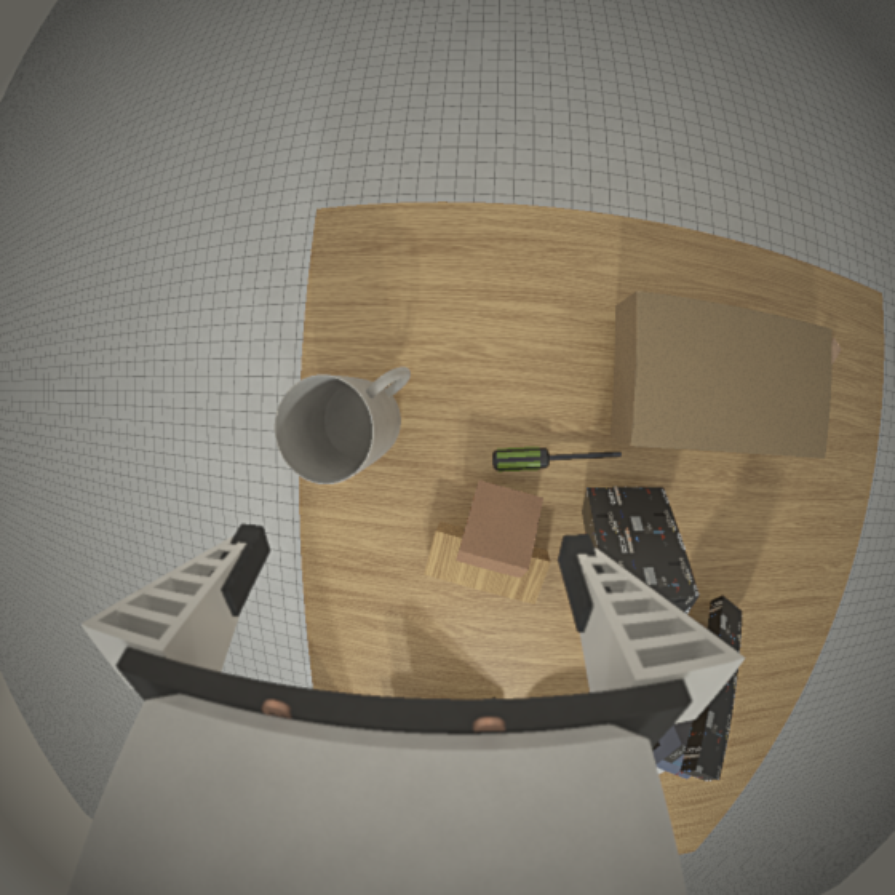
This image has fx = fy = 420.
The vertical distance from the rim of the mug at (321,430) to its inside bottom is 4.1in.
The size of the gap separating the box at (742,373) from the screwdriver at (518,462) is 0.5in.
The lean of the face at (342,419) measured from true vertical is 90 deg.
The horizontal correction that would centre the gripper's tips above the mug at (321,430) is 5.0in.
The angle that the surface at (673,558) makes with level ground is 59 deg.
